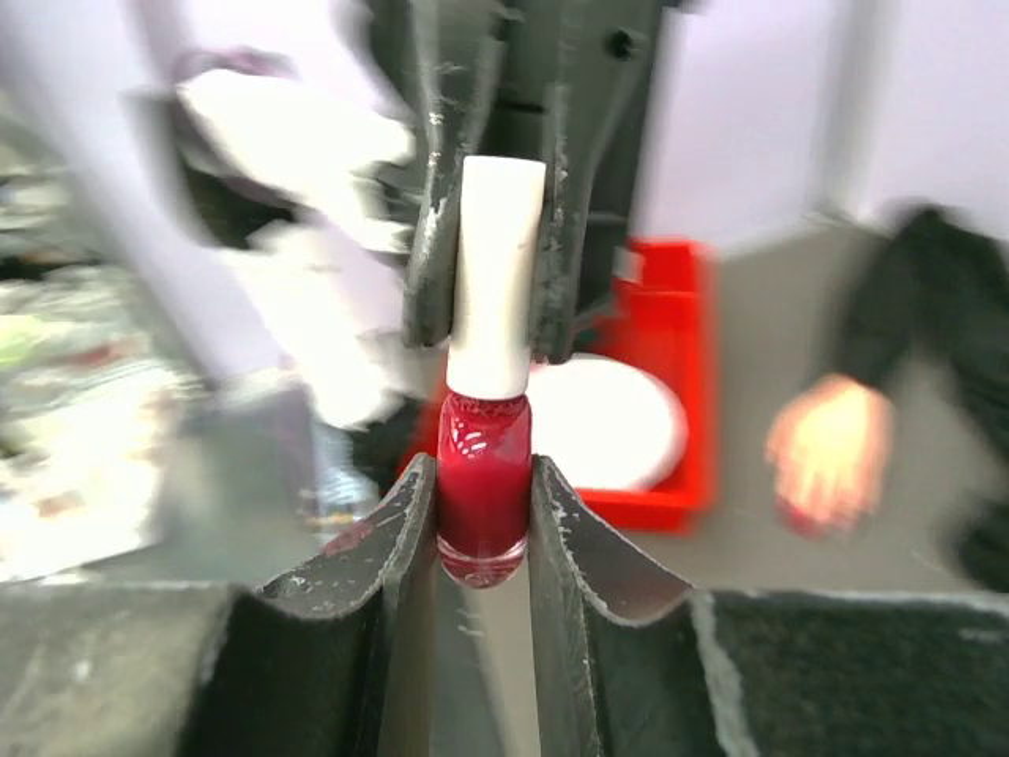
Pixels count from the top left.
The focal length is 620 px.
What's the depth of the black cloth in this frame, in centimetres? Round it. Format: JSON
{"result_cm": 74}
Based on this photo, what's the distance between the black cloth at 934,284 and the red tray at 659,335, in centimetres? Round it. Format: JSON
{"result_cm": 33}
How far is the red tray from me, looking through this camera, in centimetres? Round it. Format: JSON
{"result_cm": 83}
